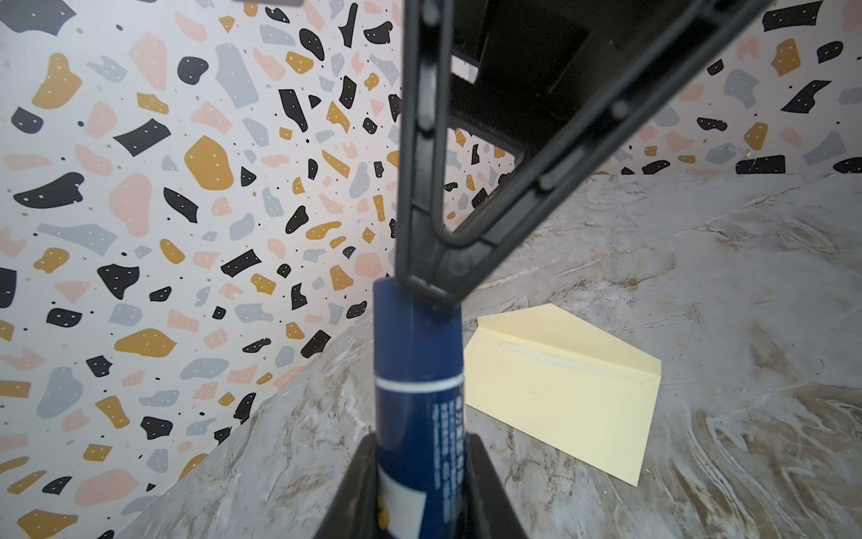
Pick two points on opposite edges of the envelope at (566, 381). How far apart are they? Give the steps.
True size ≈ 15.0 cm
Endpoints: (539, 439), (594, 326)
Size in pixels = √((594 − 539)² + (439 − 326)²) = 126 px
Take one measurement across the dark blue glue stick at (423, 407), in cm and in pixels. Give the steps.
True size ≈ 2.2 cm
Endpoints: (375, 409), (463, 407)
Size in pixels = √((463 − 375)² + (409 − 407)²) = 88 px
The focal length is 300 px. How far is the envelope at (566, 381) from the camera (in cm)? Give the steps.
Depth = focal length × true size / size in pixels = 300 × 15.0 / 126 = 35.7 cm
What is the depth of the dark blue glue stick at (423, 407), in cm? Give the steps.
Depth = focal length × true size / size in pixels = 300 × 2.2 / 88 = 7.5 cm
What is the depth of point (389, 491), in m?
0.07
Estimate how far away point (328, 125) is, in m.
0.51
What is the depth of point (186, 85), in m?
0.40
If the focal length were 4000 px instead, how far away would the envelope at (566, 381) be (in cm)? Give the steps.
Depth = focal length × true size / size in pixels = 4000 × 15.0 / 126 = 476.2 cm
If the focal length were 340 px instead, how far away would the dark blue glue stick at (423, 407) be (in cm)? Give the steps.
Depth = focal length × true size / size in pixels = 340 × 2.2 / 88 = 8.5 cm
